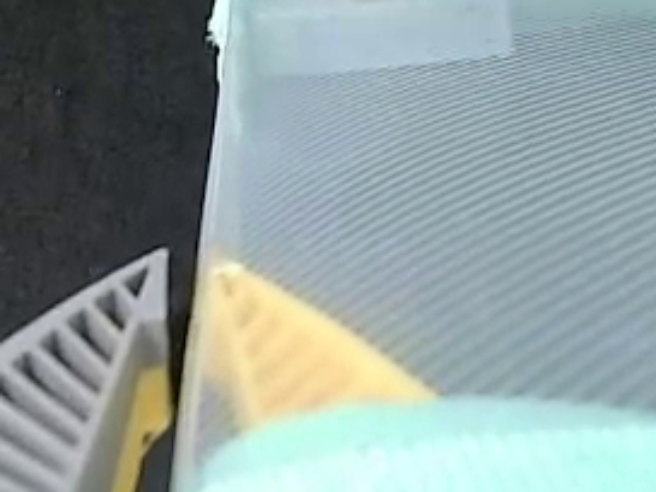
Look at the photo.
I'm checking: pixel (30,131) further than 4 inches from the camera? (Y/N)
Y
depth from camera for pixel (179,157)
10 inches
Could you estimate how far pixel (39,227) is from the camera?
10 inches
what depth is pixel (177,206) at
10 inches
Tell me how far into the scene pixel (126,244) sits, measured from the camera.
10 inches
